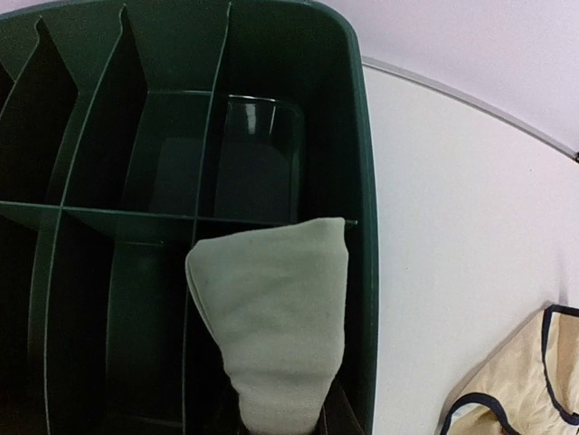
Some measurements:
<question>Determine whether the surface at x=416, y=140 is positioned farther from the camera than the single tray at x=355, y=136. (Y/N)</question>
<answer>Y</answer>
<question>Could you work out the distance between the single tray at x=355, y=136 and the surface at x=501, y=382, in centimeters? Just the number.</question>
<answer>20.6</answer>
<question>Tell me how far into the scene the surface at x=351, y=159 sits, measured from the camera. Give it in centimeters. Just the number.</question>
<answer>12.0</answer>
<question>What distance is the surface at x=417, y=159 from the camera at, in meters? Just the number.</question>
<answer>0.222</answer>
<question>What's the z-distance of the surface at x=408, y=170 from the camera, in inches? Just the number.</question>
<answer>8.6</answer>
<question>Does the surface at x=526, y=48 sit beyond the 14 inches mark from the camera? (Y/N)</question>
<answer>N</answer>
